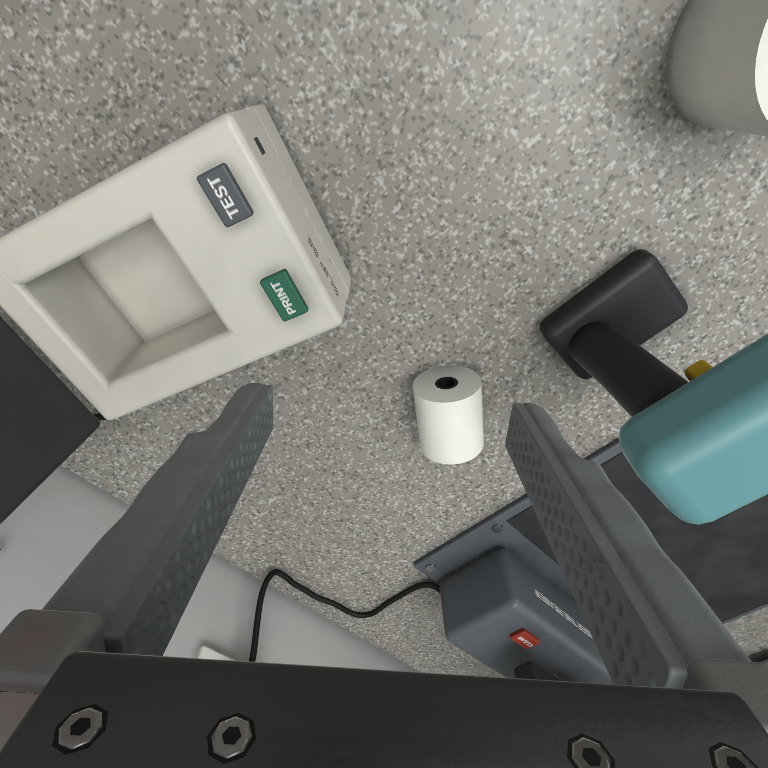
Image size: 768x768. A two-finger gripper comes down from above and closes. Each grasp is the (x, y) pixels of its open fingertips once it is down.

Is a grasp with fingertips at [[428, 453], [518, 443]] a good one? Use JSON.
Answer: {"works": false, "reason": "slips"}

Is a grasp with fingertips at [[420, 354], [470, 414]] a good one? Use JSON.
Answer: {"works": false, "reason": "finger_hits_object"}

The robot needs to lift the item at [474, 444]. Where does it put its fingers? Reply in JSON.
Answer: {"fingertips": [[402, 414], [493, 404]]}

